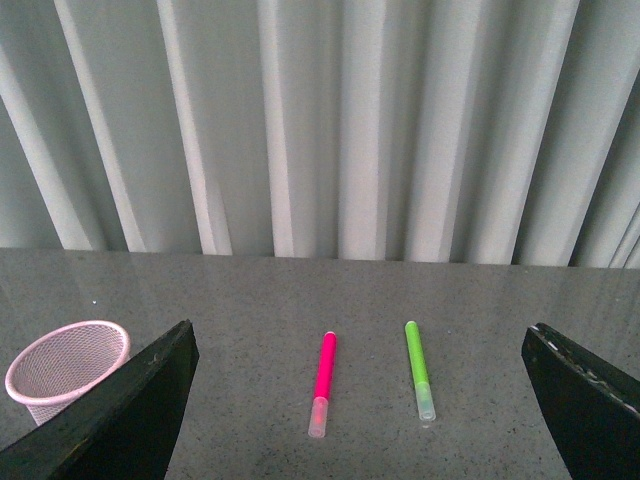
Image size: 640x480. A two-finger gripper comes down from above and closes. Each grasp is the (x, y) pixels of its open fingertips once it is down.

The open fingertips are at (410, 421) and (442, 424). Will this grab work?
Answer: No

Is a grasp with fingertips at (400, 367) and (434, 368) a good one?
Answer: Yes

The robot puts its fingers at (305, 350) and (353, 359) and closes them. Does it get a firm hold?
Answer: Yes

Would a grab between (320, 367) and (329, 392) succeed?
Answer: No

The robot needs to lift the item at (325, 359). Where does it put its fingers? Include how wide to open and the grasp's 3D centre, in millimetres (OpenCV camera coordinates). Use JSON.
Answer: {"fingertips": [[308, 378], [342, 381]], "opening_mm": 37, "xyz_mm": [5, 146, 430]}

